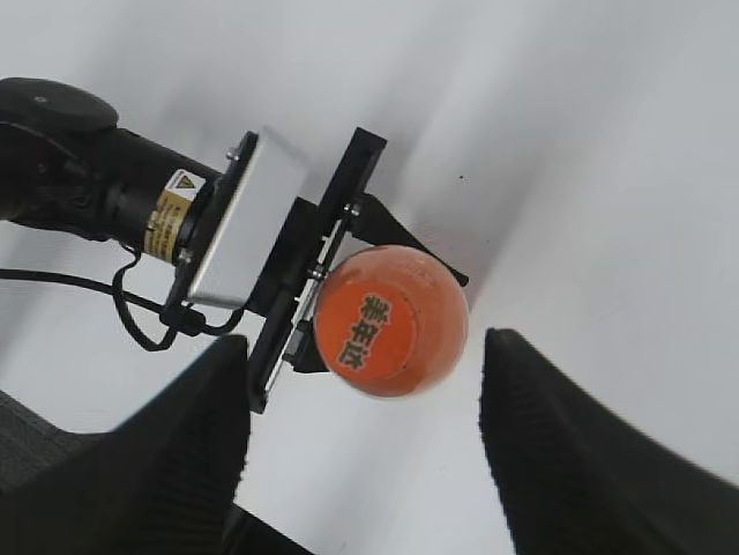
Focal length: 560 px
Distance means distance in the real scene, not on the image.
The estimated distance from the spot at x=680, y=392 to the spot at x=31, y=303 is 47.9 cm.
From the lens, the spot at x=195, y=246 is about 22.6 cm away.
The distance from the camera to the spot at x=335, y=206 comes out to 29.4 cm.
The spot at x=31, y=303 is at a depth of 45.4 cm.
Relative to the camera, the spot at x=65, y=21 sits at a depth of 46.6 cm.
